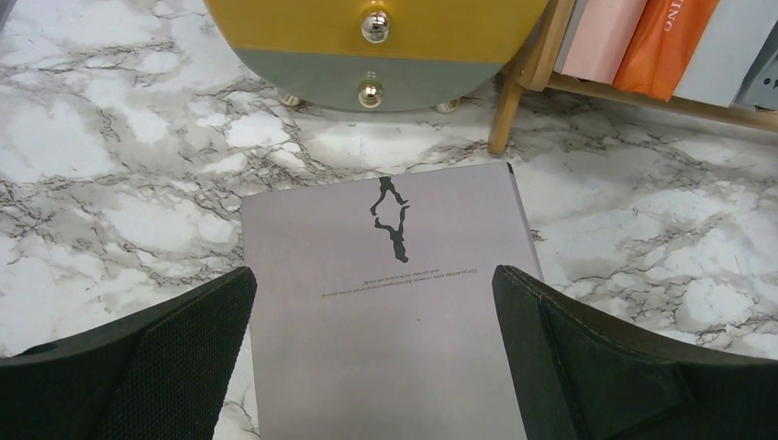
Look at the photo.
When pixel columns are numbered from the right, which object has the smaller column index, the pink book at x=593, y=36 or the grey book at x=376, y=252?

The pink book

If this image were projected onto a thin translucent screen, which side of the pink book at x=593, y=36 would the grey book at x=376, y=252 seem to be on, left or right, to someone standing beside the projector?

Left

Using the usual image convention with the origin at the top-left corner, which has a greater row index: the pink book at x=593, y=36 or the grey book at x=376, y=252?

The grey book

